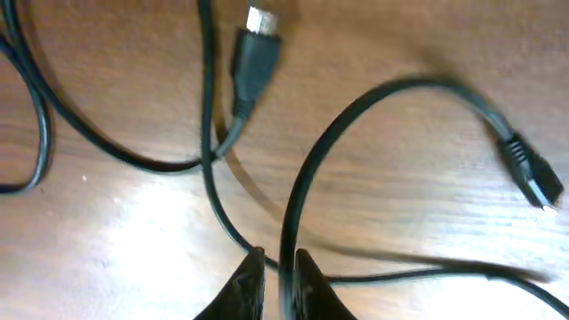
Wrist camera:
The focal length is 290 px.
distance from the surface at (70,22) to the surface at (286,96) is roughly 131 mm
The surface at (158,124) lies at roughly 176 mm from the camera.
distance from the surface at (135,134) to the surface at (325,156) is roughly 120 mm
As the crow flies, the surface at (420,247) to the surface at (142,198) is 185 mm.
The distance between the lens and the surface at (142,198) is 202 mm.
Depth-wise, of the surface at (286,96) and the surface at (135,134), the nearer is the surface at (286,96).
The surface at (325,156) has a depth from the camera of 161 mm.
